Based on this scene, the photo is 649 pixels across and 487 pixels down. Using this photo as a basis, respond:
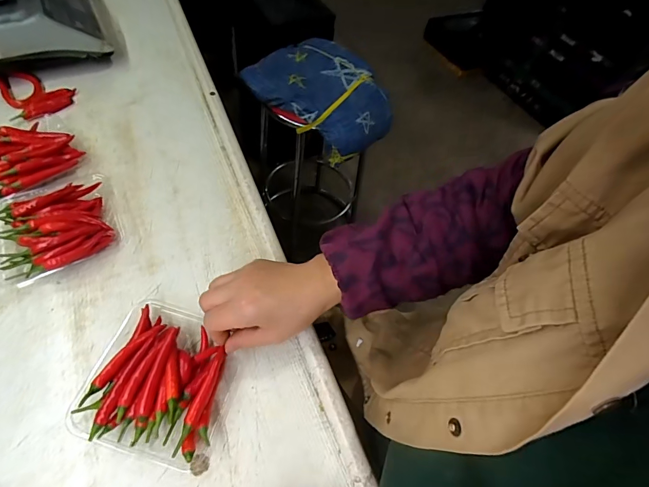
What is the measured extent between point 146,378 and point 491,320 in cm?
28.3

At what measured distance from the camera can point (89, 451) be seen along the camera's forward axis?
325 millimetres

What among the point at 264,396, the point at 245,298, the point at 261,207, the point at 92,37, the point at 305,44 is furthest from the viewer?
the point at 305,44

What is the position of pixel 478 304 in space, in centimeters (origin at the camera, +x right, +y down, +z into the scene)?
(9.2, 3.7, 22.9)

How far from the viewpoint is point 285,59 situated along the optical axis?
0.999m

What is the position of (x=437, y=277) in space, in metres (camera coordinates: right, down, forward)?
(0.103, 0.031, 0.348)

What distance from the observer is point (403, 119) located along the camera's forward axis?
221.1cm

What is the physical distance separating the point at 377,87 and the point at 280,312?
852 mm

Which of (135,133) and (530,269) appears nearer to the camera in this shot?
(530,269)

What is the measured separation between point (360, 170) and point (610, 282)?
161.0cm

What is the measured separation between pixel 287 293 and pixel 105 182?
31.5 cm

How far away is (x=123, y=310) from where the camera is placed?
398 mm

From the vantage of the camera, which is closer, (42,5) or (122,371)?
(122,371)

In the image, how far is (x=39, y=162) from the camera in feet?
1.528

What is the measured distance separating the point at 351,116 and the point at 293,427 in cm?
75.4

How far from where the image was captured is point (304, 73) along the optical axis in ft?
3.137

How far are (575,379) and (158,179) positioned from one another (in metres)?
0.497

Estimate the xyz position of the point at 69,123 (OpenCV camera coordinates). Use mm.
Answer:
(-371, -175, 545)

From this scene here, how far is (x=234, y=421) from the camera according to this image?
347mm

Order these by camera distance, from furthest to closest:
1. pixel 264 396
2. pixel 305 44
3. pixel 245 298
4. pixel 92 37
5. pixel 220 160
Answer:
1. pixel 305 44
2. pixel 92 37
3. pixel 220 160
4. pixel 264 396
5. pixel 245 298

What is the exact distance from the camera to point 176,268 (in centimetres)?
43.3

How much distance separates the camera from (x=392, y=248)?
13.15 inches
